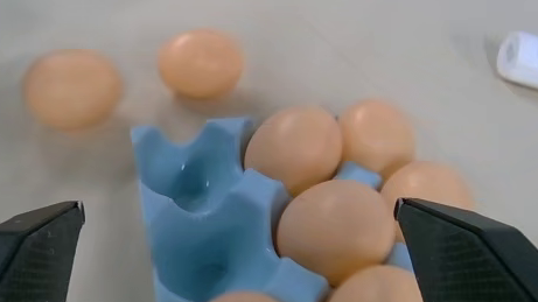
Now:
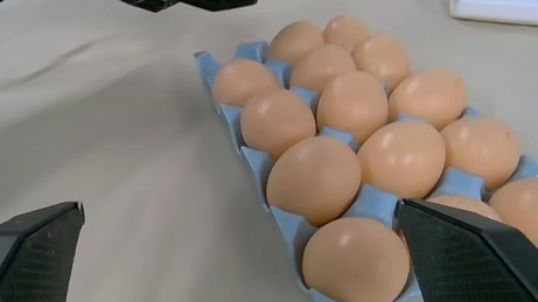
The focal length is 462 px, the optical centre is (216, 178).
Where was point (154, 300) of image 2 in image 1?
out of view
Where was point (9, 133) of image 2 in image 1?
out of view
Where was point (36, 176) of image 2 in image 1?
out of view
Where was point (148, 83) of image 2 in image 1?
[64, 149]
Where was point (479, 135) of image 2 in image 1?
out of view
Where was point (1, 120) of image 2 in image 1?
out of view
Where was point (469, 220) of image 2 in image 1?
on the gripper
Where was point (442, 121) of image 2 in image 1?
out of view
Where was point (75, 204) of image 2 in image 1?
on the gripper
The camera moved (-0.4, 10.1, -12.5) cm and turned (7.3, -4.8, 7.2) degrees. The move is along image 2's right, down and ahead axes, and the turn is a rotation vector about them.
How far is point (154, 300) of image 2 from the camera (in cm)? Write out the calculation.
In image 1: out of view, so can't triangulate
Depth ≈ 21.2 cm
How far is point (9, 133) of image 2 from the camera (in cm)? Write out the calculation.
In image 1: out of view, so can't triangulate
Depth ≈ 32.4 cm
